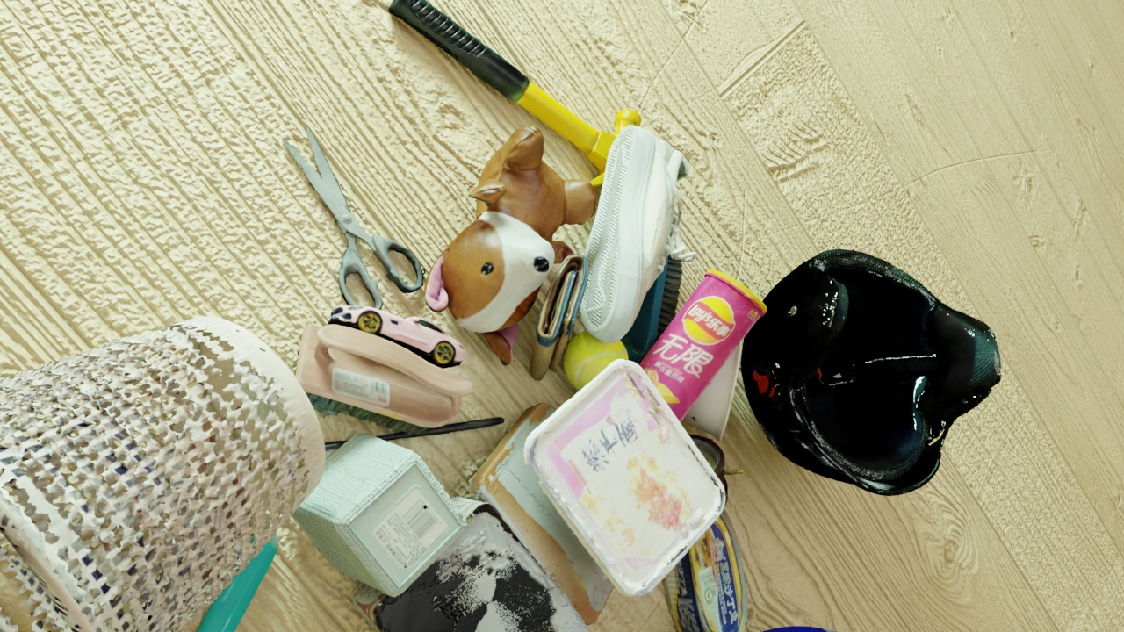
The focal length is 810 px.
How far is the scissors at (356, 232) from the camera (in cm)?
71.1
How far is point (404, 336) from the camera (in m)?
0.679
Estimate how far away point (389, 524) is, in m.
0.579
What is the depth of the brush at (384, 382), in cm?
66.9
